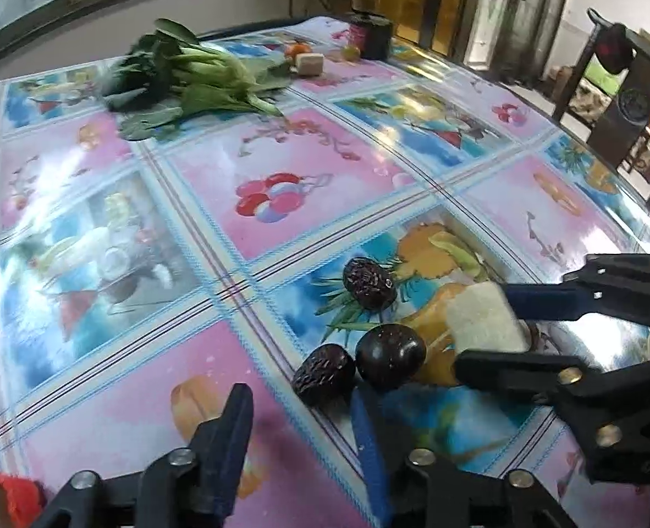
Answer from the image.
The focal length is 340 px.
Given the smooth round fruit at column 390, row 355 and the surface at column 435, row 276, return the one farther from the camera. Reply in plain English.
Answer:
Of the pair the smooth round fruit at column 390, row 355 and the surface at column 435, row 276, the one farther out is the surface at column 435, row 276.
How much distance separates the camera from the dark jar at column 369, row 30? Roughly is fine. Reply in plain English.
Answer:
The distance from the camera to the dark jar at column 369, row 30 comes out to 350 millimetres.
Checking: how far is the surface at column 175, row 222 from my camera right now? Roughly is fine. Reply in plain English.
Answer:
Along the camera's viewing axis, the surface at column 175, row 222 is 182 millimetres out.
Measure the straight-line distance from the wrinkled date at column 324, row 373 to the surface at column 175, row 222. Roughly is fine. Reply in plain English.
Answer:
The straight-line distance between the wrinkled date at column 324, row 373 and the surface at column 175, row 222 is 125 millimetres.
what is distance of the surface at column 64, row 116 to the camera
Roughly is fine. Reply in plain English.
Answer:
Along the camera's viewing axis, the surface at column 64, row 116 is 254 millimetres out.
